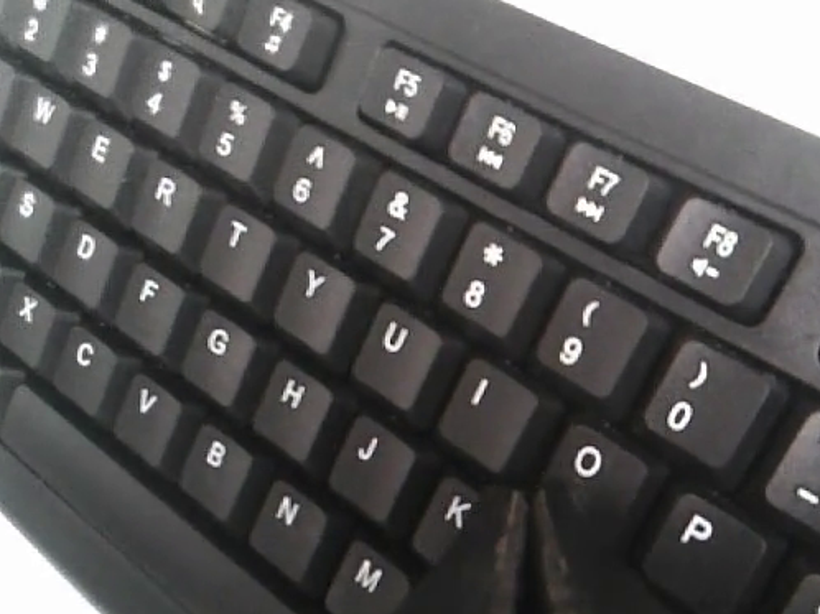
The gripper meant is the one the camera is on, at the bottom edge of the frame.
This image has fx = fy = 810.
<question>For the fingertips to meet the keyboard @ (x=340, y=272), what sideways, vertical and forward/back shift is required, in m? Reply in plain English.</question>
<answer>0.032m left, 0.039m up and 0.037m forward.</answer>
